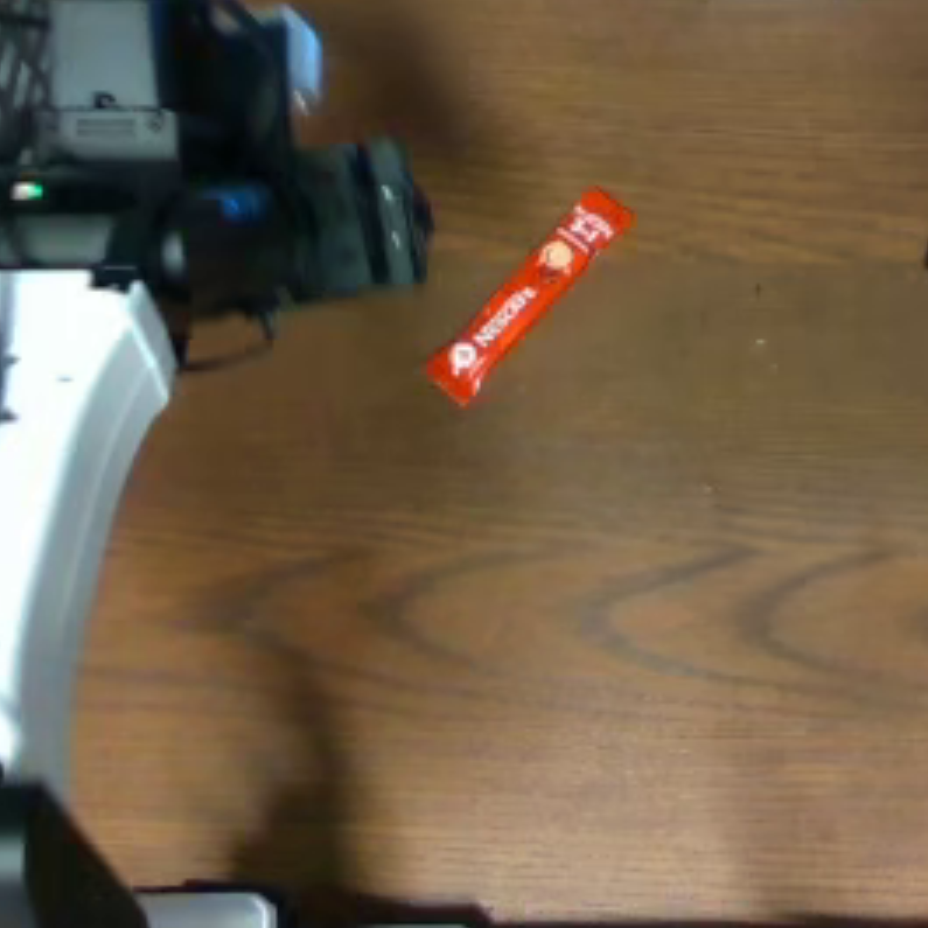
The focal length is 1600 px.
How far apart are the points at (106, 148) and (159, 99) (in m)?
0.026
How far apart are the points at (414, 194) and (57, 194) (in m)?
0.239
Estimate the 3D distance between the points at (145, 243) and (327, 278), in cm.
17.9
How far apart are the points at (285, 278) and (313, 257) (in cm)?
1.9
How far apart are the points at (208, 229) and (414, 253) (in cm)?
15.0
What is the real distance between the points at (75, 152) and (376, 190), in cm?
15.4
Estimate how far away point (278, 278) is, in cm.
68.9
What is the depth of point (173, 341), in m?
0.557
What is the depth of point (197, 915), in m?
0.621
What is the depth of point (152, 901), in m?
0.682
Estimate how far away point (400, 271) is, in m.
0.720
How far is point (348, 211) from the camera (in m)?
0.701
